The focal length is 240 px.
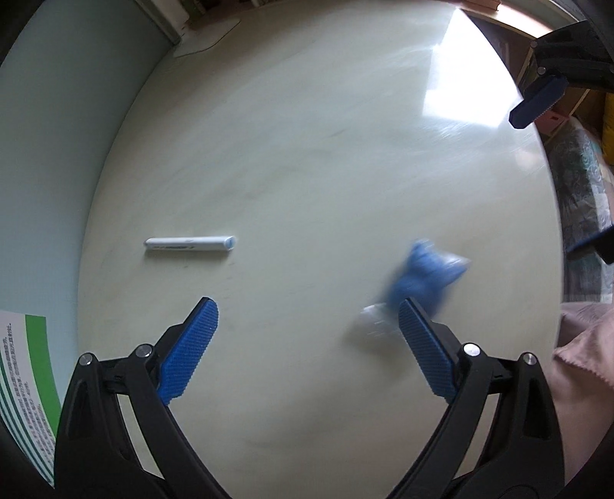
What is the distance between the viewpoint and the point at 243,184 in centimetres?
21.0

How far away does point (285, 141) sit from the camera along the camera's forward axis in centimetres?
20.8

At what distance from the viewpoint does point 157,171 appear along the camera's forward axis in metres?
0.252

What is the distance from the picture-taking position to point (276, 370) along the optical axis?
169mm

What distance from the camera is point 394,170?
177 millimetres

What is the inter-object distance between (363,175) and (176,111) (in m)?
0.292

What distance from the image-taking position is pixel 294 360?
167mm

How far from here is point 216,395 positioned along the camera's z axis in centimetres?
17.6

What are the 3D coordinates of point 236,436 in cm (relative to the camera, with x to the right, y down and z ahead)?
(-6.9, 18.9, 16.2)

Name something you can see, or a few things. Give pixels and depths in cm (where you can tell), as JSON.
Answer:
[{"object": "green-and-white poster", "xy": [27, 384]}, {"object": "bookshelf", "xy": [553, 115]}, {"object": "patterned mat", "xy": [583, 215]}, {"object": "crumpled blue-and-clear plastic wrapper", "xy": [420, 278]}, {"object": "pale round table", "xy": [307, 154], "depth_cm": 19.9}]

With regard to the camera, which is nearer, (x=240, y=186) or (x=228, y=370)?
(x=228, y=370)

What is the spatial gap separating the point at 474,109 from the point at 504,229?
127 millimetres

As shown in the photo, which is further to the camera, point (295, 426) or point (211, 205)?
point (211, 205)

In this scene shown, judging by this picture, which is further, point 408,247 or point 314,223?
point 314,223

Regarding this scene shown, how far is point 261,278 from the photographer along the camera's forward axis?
18.7 cm

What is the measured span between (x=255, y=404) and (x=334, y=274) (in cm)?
13.5

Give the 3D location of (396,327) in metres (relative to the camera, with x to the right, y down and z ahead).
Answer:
(0.064, 0.062, 0.154)

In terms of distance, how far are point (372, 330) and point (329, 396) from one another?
63 millimetres
